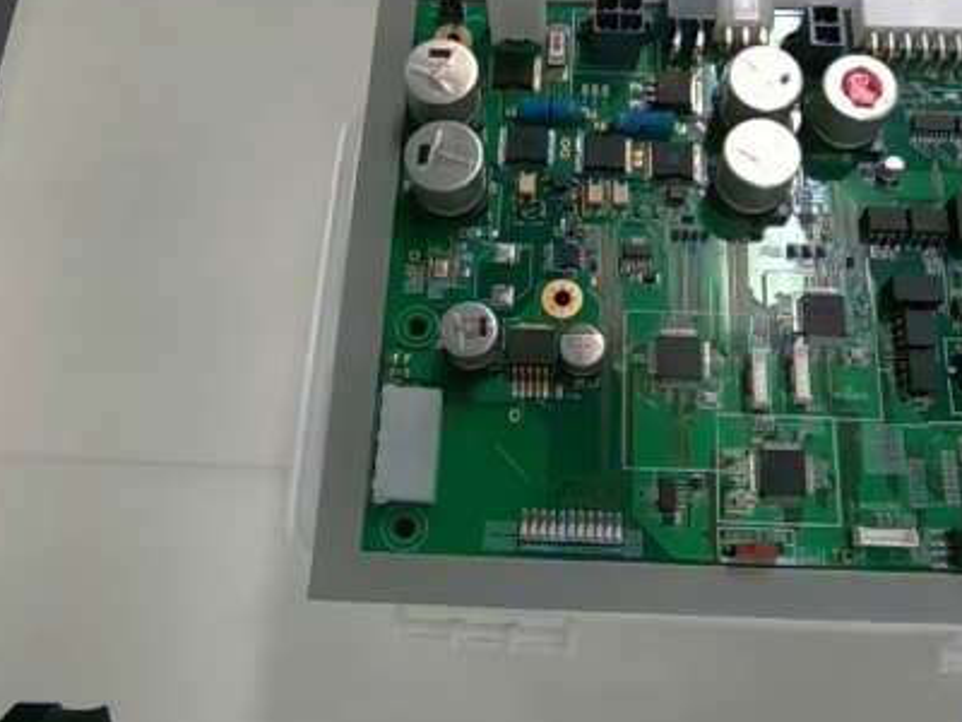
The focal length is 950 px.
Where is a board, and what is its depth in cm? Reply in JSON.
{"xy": [792, 381], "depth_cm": 21.0}
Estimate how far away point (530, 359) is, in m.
0.209
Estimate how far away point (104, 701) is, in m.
0.331
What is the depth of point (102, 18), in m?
0.429
